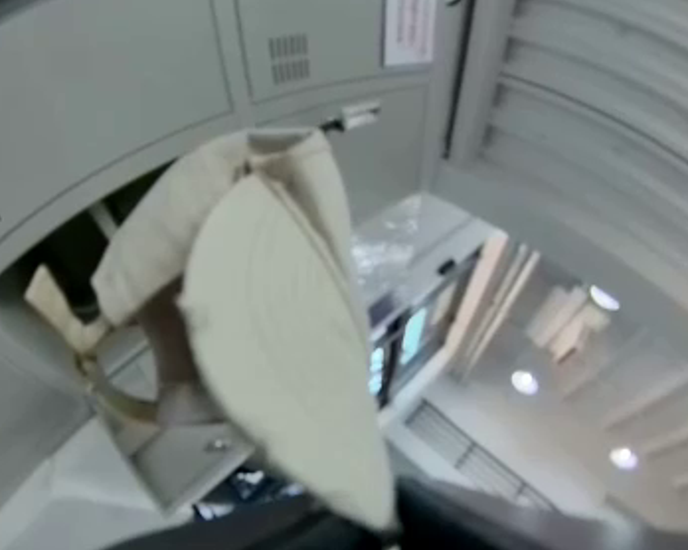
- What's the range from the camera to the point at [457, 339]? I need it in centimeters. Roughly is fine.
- Roughly 534 centimeters from the viewpoint.
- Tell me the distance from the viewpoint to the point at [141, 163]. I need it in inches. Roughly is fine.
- Somewhere near 14 inches.
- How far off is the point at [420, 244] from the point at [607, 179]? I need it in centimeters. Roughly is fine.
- Around 119 centimeters.
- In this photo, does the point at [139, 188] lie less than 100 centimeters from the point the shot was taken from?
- yes
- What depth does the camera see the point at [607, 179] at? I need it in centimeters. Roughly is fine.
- Approximately 114 centimeters.
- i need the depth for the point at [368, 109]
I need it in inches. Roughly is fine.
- Roughly 22 inches.
